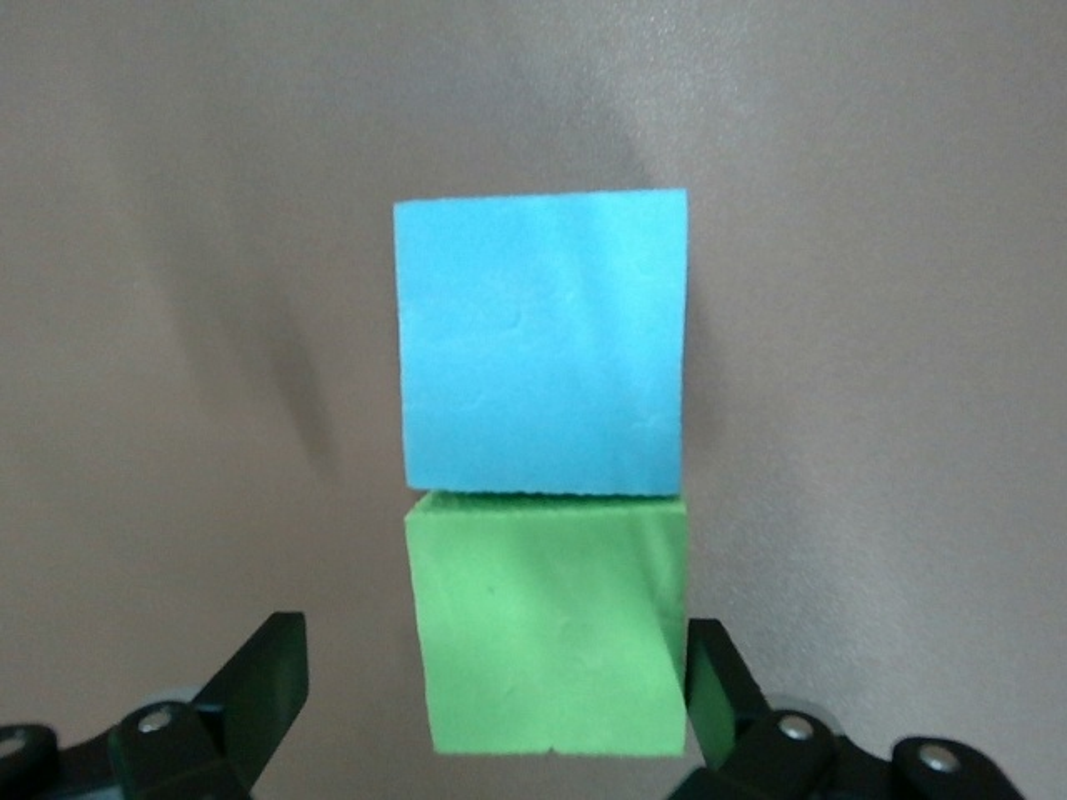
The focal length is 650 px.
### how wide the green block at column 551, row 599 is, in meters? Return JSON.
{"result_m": 0.059}

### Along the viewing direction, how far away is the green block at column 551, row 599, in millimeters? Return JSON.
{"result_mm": 141}

